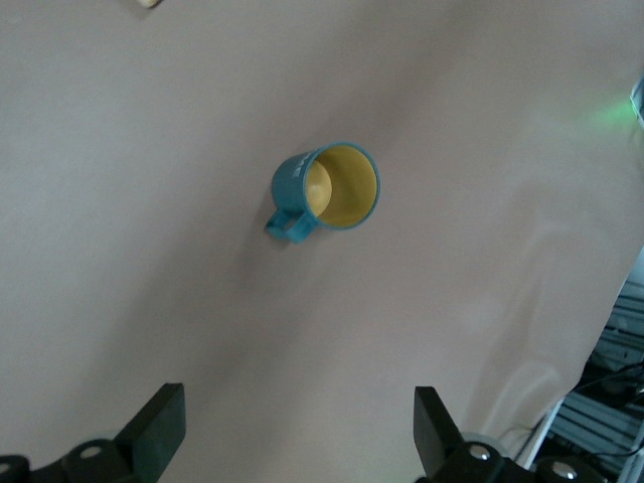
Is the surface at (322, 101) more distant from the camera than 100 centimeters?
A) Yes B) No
B) No
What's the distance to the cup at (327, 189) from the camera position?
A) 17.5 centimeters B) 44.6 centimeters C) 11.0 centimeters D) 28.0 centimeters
B) 44.6 centimeters
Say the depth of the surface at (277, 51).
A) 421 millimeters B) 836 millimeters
A) 421 millimeters
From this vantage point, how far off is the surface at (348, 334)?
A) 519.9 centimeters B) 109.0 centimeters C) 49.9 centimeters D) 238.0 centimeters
C) 49.9 centimeters
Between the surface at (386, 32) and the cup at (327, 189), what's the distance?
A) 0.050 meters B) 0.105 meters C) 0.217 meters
C) 0.217 meters
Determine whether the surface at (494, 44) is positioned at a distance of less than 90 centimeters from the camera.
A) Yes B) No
A) Yes
